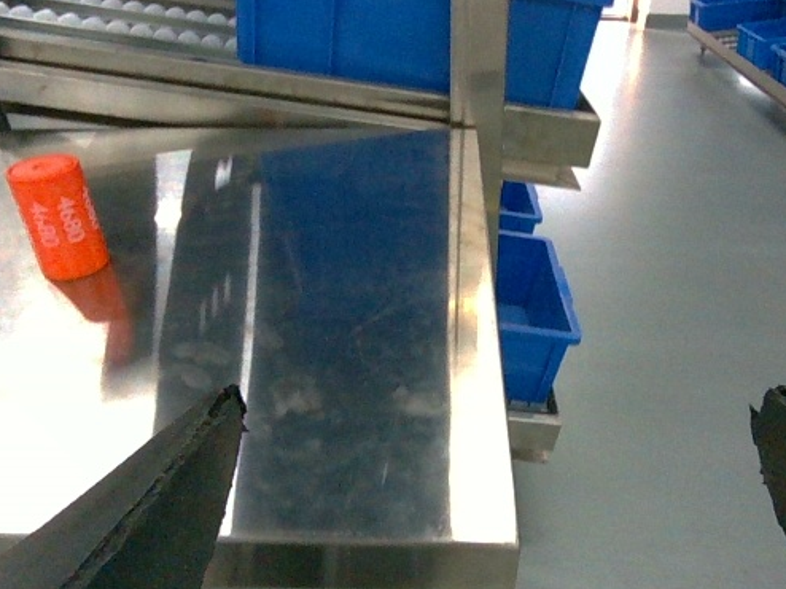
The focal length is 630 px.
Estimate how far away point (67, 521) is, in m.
0.068
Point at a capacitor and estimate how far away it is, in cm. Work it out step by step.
Pixel: (58, 217)
Edge pixels: (38, 156), (79, 278)
Apparent size = √((79 − 38)² + (278 − 156)²) = 129 px
True size ≈ 9.3 cm
Distance = focal length × true size ÷ apparent size = 630 × 9.3 ÷ 129 = 45.4 cm
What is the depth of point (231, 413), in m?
0.094
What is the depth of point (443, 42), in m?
0.799
